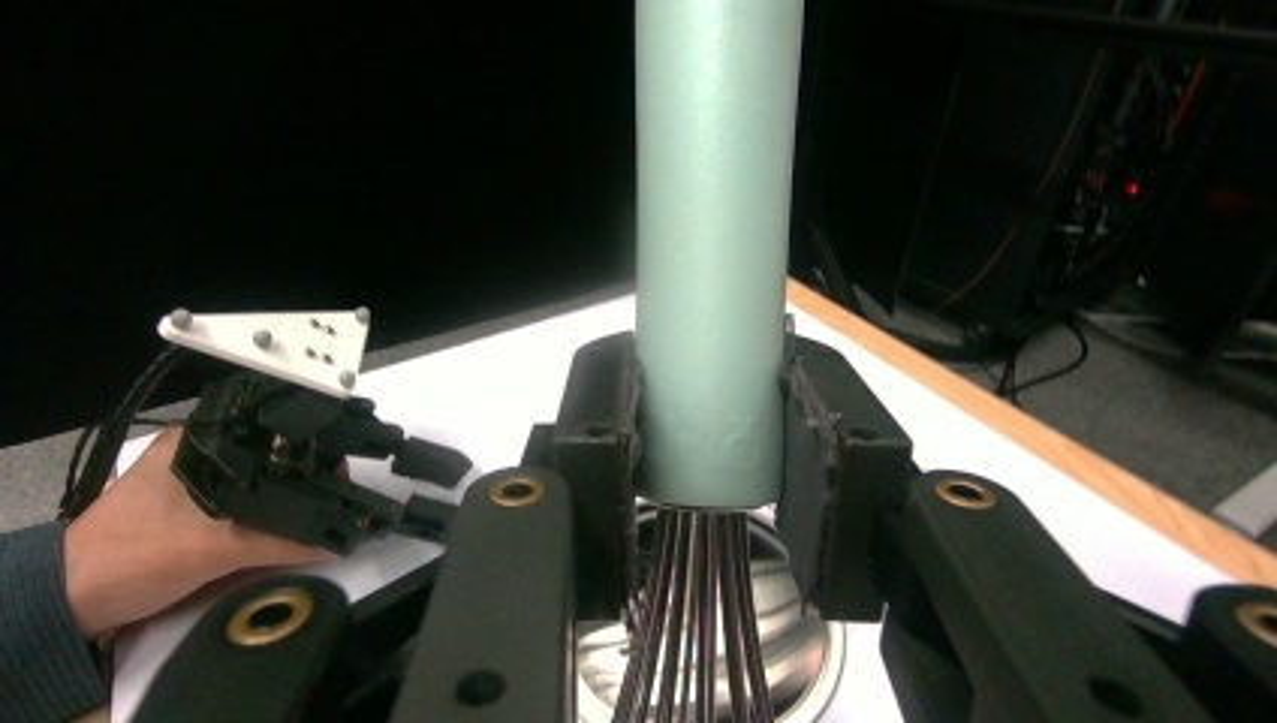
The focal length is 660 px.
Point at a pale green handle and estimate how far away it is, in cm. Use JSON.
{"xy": [721, 46], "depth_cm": 8.7}
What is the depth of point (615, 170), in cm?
146.3
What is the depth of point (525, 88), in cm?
125.7
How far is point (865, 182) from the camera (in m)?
1.47
